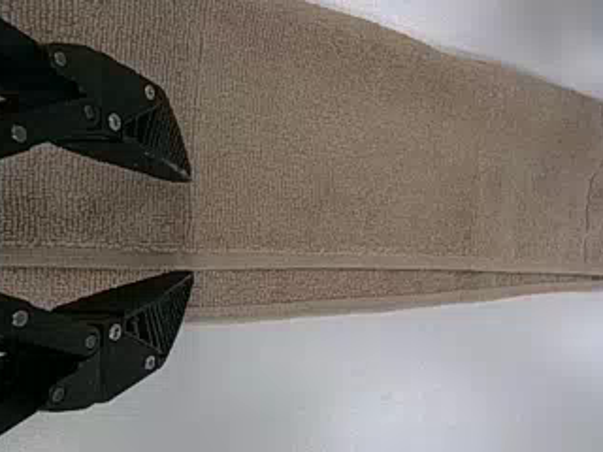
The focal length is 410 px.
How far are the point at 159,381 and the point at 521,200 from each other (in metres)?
0.29

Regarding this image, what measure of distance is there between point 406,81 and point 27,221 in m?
0.22

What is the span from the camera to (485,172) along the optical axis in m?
0.30

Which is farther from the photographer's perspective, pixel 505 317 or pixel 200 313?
pixel 505 317

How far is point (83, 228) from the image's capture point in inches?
7.80

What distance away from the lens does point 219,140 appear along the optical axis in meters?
0.22

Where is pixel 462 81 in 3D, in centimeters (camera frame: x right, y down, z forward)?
(11.5, -10.2, 28.1)

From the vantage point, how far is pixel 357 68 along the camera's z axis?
250 millimetres

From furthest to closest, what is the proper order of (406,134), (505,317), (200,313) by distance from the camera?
(505,317) > (406,134) > (200,313)

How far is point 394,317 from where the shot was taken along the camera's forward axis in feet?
0.94

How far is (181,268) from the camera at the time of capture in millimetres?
219

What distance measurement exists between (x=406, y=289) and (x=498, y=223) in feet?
0.32

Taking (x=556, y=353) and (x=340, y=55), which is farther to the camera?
(x=556, y=353)

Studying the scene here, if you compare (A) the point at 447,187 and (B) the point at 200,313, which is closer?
(B) the point at 200,313

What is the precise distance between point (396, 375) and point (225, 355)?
0.13 metres

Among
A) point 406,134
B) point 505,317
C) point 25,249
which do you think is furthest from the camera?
point 505,317

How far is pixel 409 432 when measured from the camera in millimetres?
294

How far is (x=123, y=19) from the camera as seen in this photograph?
0.659 feet

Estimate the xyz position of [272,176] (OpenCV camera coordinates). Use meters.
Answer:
(-0.016, -0.029, 0.237)

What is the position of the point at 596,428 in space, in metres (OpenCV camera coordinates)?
(0.298, 0.205, 0.388)

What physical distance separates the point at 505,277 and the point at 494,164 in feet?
0.30

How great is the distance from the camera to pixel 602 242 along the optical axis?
355mm

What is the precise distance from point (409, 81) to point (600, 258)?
25.6 centimetres
